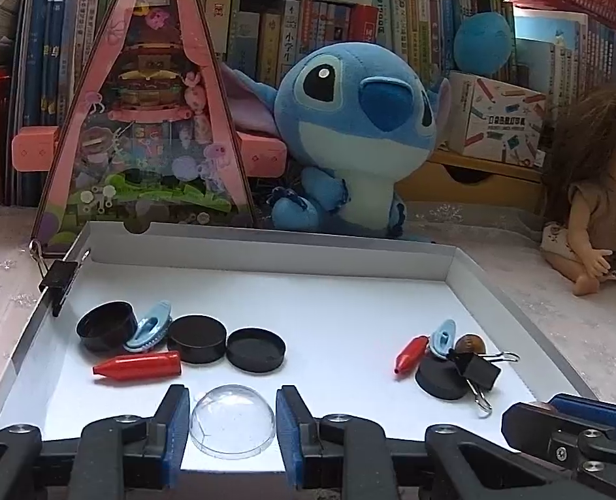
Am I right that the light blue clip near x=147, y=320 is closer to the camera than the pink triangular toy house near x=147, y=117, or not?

Yes

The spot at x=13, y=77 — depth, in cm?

38.2 cm

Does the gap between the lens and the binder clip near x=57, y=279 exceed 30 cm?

No

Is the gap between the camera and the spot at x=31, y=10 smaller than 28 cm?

No

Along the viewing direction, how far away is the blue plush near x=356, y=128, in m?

0.382 m

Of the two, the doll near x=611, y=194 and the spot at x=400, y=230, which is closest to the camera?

The spot at x=400, y=230

